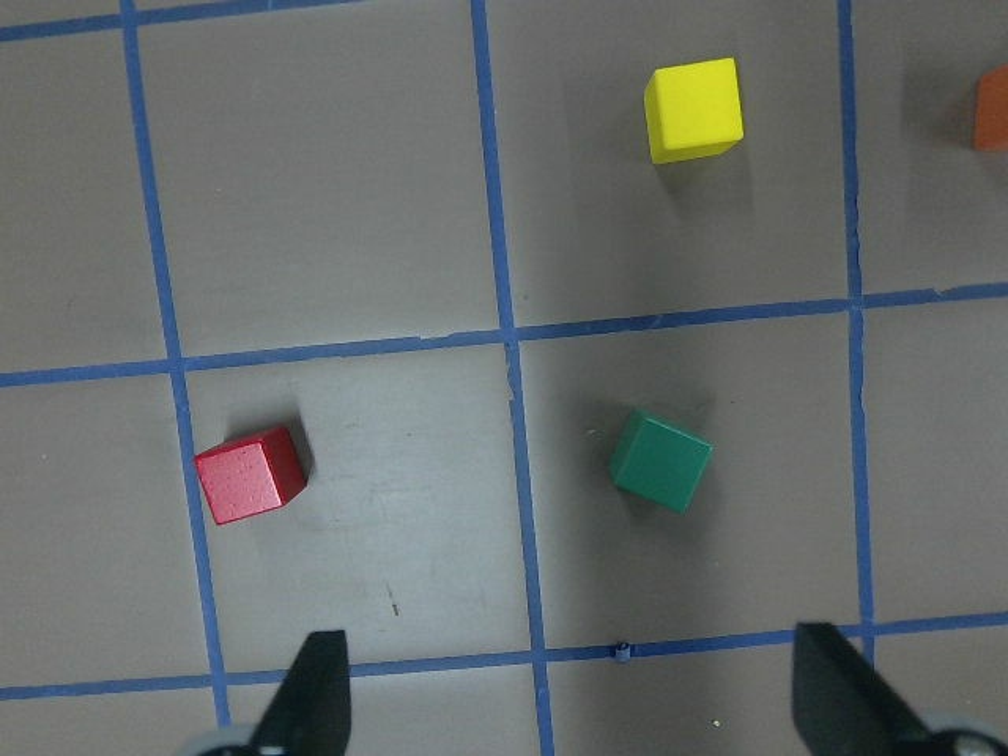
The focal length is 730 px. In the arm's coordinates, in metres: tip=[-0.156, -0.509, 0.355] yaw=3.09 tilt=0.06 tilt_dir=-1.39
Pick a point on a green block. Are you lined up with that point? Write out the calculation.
Green block: pixel (659, 460)
Going straight down, the gripper lands at: (537, 433)
Error right in the picture ≈ 0.077 m
Error up in the picture ≈ -0.013 m
Picture right, in the arm's axes = (cos(yaw), sin(yaw)) = (cos(3.09), sin(3.09)) = (-0.999, 0.052)
Picture up, in the arm's axes = (-sin(yaw), cos(yaw)) = (-0.052, -0.999)
Move = error right × picture right + error up × picture up = 0.077 × (-0.999, 0.052) + (-0.013) × (-0.052, -0.999) = (-0.076, 0.017) m
Target = tip + move = (-0.156, -0.509) + (-0.076, 0.017) = (-0.232, -0.492) m
Length of the move = √((-0.076)² + 0.017²) = 0.078 m
Lined up (within 0.02 m)? 0.078 ≥ 0.02, so no
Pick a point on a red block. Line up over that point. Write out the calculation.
Red block: pixel (249, 476)
Going straight down, the gripper lands at: (537, 433)
Error right in the picture ≈ -0.189 m
Error up in the picture ≈ -0.018 m
Picture right, in the arm's axes = (cos(yaw), sin(yaw)) = (cos(3.09), sin(3.09)) = (-0.999, 0.052)
Picture up, in the arm's axes = (-sin(yaw), cos(yaw)) = (-0.052, -0.999)
Move = error right × picture right + error up × picture up = -0.189 × (-0.999, 0.052) + (-0.018) × (-0.052, -0.999) = (0.190, 0.008) m
Target = tip + move = (-0.156, -0.509) + (0.190, 0.008) = (0.034, -0.501) m
Length of the move = √(0.190² + 0.008²) = 0.190 m
Already lined up (within 0.02 m)? 0.190 ≥ 0.02, so no
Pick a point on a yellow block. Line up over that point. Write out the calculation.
Yellow block: pixel (690, 101)
Going straight down, the gripper lands at: (537, 433)
Error right in the picture ≈ 0.098 m
Error up in the picture ≈ 0.209 m
Picture right, in the arm's axes = (cos(yaw), sin(yaw)) = (cos(3.09), sin(3.09)) = (-0.999, 0.052)
Picture up, in the arm's axes = (-sin(yaw), cos(yaw)) = (-0.052, -0.999)
Move = error right × picture right + error up × picture up = 0.098 × (-0.999, 0.052) + 0.209 × (-0.052, -0.999) = (-0.109, -0.204) m
Target = tip + move = (-0.156, -0.509) + (-0.109, -0.204) = (-0.265, -0.713) m
Length of the move = √((-0.109)² + (-0.204)²) = 0.231 m
Already lined up (within 0.02 m)? 0.231 ≥ 0.02, so no
